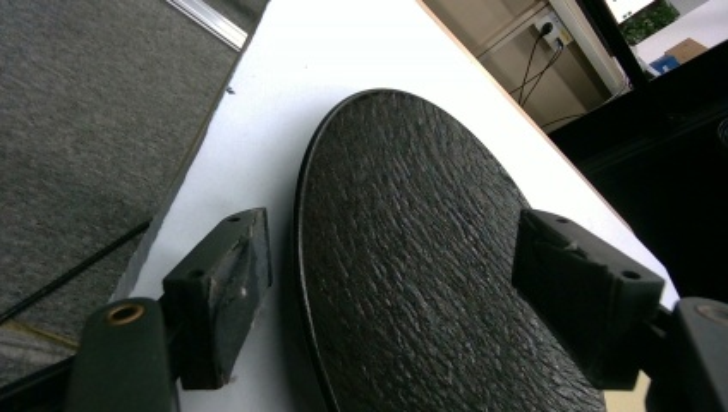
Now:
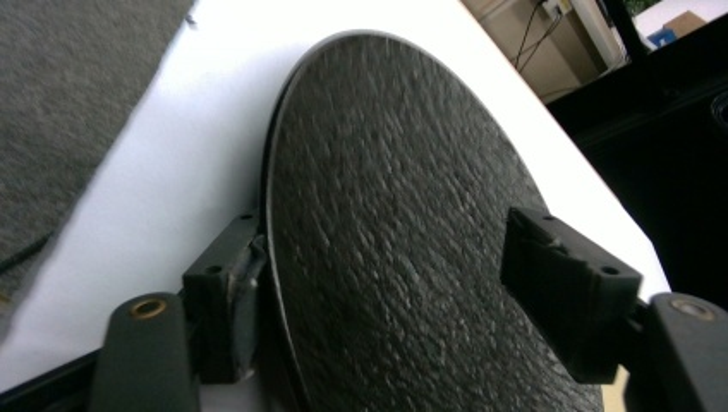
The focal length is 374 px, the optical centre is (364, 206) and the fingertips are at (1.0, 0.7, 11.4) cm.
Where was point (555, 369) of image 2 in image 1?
[560, 392]
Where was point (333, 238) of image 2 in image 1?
[351, 271]
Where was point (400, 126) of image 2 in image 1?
[407, 169]
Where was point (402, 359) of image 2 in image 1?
[413, 377]
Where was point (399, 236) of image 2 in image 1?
[408, 267]
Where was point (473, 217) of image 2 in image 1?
[476, 248]
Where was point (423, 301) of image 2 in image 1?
[431, 326]
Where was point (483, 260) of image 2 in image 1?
[487, 287]
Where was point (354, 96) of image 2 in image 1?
[366, 147]
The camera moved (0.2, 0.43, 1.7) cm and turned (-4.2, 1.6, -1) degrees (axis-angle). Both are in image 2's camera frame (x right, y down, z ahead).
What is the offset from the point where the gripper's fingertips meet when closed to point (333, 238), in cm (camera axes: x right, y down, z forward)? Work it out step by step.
In image 1: (351, 271)
Lens distortion: small
Without the rotation = (351, 271) rotated by (4.2, -1.6, 1) degrees = (340, 243)
Disparity in x = 340 − 333 = 7 px, too small to triangulate
Depth ≈ 9.7 cm
Right of the camera = (x − centre x) × depth / focal length = (333 − 364) × 9.7 / 374 = -0.8 cm
Down from the camera = (y − centre y) × depth / focal length = (238 − 206) × 9.7 / 374 = 0.8 cm
Offset = (right, down, depth) − fingertips = (-0.8, 0.8, 9.7) − (1.0, 0.7, 11.4) = (-1.8, 0.1, -1.7) cm
Would the fingertips close on that exact spot? yes
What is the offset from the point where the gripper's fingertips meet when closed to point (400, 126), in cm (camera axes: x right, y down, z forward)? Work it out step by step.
In image 1: (407, 169)
Lens distortion: small
Without the rotation = (407, 169) rotated by (4.2, -1.6, 1) degrees = (398, 142)
Disparity in y = 142 − 126 = 16 px
Pixels from centre = 142 − 206 = -64 px
Depth = (focal length × move down − pixels from centre × move ahead) / disparity = (374 × 0.43 − (-64) × 1.7) / 16 = (160.82 − (-108.8)) / 16 = 269.62 / 16 = 16.9 cm
Right of the camera = (x − centre x) × depth / focal length = (400 − 364) × 16.9 / 374 = 1.6 cm
Down from the camera = (y − centre y) × depth / focal length = (126 − 206) × 16.9 / 374 = -3.6 cm
Offset = (right, down, depth) − fingertips = (1.6, -3.6, 16.9) − (1.0, 0.7, 11.4) = (0.6, -4.3, 5.5) cm
Would the fingertips close on that exact spot? no
